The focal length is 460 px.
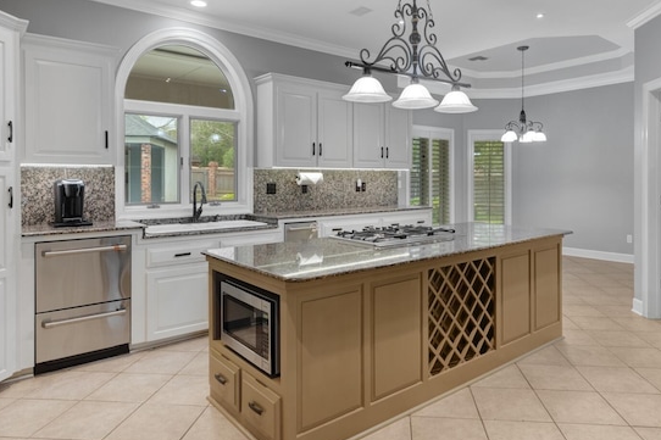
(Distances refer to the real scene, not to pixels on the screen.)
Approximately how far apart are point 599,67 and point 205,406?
6.92 meters

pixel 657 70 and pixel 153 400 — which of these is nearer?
pixel 153 400

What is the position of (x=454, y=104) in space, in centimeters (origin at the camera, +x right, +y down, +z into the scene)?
(82, -77, 300)

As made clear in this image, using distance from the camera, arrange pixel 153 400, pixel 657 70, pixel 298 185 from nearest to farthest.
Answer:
pixel 153 400
pixel 657 70
pixel 298 185

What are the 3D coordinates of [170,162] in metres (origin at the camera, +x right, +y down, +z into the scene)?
(-1.51, -0.54, 4.42)

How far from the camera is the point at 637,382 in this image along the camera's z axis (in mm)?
2880

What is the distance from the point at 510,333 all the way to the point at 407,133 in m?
3.32

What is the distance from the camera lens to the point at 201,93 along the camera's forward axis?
4551 mm

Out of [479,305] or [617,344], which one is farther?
[617,344]

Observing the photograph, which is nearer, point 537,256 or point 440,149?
point 537,256

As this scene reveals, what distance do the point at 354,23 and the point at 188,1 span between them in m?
1.58

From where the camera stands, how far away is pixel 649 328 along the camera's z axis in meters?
3.92

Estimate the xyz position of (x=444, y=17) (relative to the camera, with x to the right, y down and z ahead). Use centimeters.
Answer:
(110, -195, 436)

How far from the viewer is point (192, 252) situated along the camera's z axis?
3.79 meters

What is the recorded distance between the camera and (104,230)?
3.34 m

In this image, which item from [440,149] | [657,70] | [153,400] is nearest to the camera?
[153,400]

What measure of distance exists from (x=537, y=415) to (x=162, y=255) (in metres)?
2.83

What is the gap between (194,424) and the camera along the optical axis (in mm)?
2502

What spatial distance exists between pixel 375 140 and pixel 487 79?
3.25 meters

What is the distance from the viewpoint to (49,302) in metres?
3.20

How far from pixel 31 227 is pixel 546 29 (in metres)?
5.03

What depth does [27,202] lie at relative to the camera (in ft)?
11.9

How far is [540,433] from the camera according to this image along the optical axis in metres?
2.31
